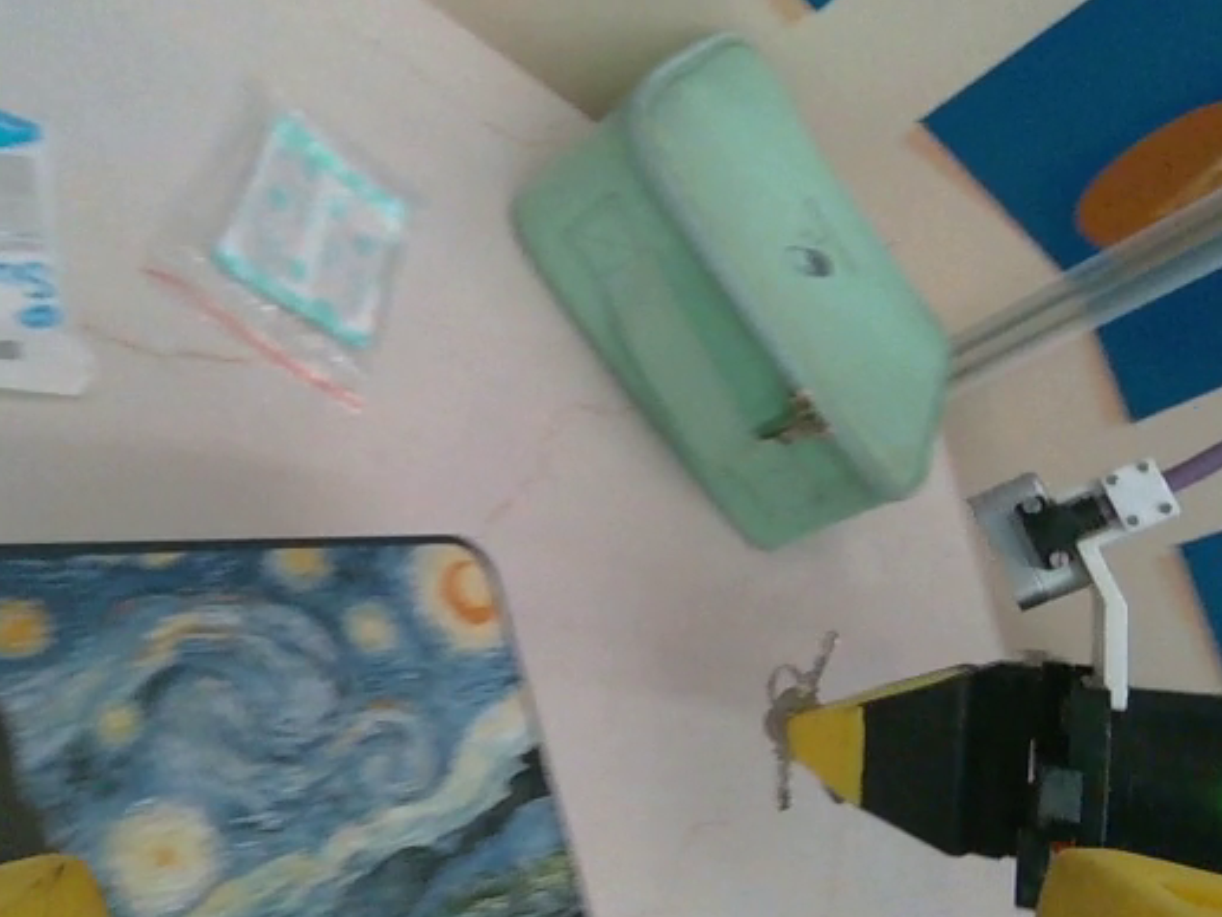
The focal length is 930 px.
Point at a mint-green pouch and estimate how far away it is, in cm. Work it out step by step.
Location: (696, 232)
Edges: (616, 112), (883, 499)
Size in pixels = √((883 - 616)² + (499 - 112)²) = 470 px
True size ≈ 23.3 cm
Distance = focal length × true size / size in pixels = 930 × 23.3 / 470 = 46.1 cm
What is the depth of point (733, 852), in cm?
42.6
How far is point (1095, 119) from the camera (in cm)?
64.9
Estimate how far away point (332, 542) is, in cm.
24.5
